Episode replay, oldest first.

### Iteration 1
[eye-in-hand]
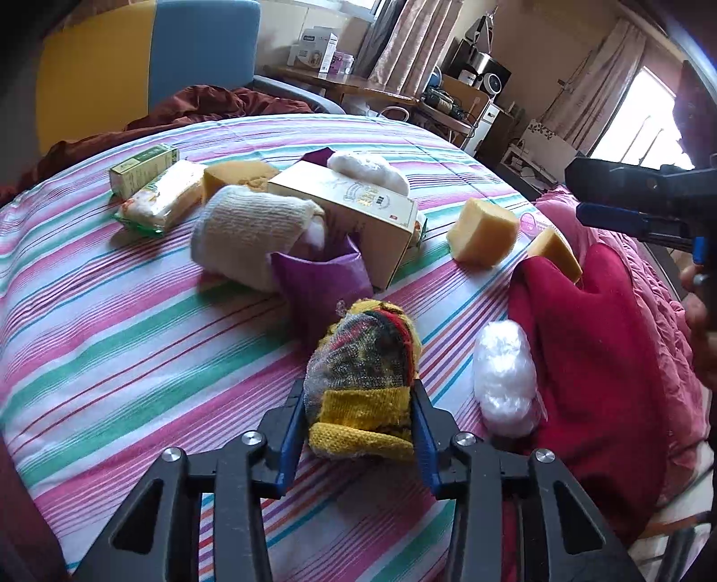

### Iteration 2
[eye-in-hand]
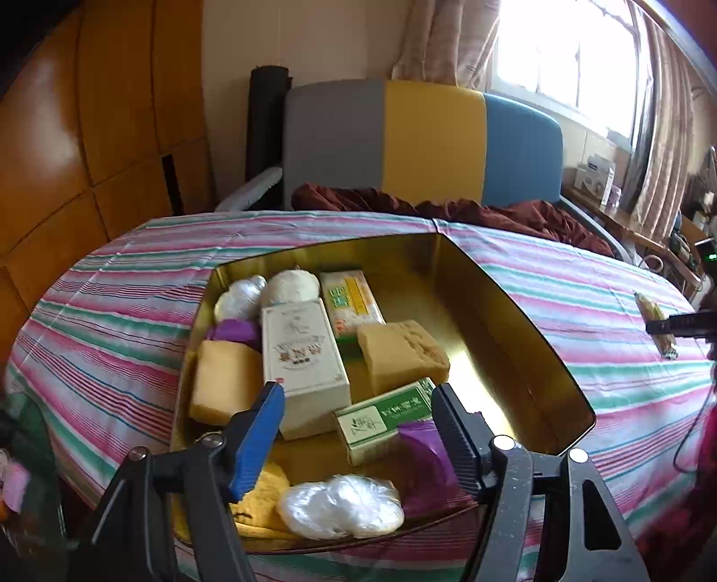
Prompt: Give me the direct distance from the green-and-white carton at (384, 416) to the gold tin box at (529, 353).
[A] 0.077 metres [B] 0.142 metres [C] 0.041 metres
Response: B

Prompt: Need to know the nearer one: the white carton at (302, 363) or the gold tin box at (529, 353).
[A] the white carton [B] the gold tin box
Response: A

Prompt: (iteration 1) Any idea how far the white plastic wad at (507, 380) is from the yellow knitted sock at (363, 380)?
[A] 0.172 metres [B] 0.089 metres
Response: B

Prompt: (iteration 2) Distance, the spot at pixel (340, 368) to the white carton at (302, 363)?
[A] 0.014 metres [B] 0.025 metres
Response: B

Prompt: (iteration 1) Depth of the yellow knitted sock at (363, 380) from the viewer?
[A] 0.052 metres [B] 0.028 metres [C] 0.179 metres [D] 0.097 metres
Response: D

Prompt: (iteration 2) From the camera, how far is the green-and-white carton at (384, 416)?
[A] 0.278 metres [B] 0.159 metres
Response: B

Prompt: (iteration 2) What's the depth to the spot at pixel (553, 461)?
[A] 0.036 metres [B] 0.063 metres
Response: B

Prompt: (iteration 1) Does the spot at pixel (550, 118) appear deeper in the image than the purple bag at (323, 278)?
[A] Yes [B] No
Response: A

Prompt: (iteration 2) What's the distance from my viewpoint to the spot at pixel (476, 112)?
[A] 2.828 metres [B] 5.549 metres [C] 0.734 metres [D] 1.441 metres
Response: C

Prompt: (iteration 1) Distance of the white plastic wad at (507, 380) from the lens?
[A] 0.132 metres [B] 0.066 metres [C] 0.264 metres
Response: A

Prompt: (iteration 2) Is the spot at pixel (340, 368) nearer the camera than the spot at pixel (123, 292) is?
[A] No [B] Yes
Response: B

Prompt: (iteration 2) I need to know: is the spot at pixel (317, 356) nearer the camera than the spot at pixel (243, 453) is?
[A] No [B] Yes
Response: A

